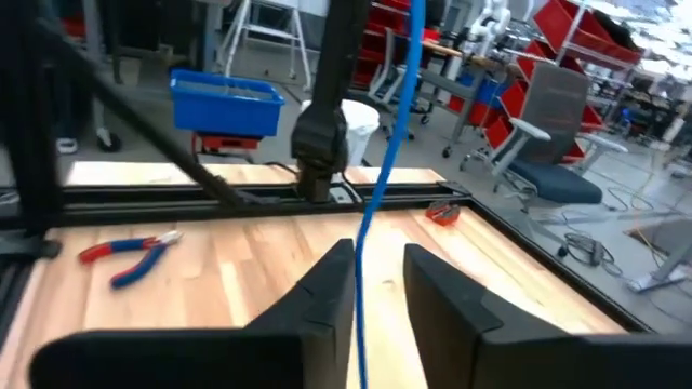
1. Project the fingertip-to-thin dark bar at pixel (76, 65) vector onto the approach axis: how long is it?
28.2 centimetres or so.
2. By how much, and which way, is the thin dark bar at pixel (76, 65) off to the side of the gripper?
28.9 centimetres left, approximately.
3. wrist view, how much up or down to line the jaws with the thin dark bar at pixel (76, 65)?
You need 5.7 centimetres up.
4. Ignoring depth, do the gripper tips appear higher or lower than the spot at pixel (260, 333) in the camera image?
The gripper tips are higher in the camera image.
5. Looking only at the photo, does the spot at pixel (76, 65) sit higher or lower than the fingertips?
The spot at pixel (76, 65) is higher in the photo.
